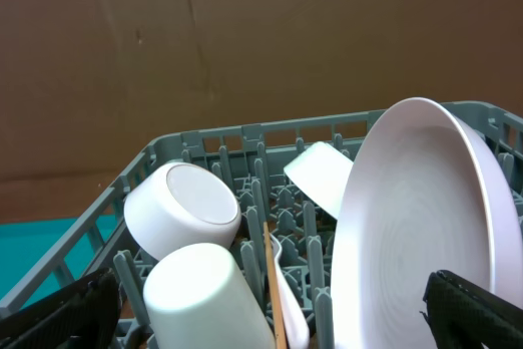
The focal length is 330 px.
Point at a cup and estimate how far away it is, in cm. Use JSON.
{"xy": [205, 313], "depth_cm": 17.4}
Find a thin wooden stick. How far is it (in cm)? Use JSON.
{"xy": [277, 308], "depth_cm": 25.5}
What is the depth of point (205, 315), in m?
0.175
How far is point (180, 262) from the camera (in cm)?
19.9
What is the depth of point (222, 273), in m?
0.187
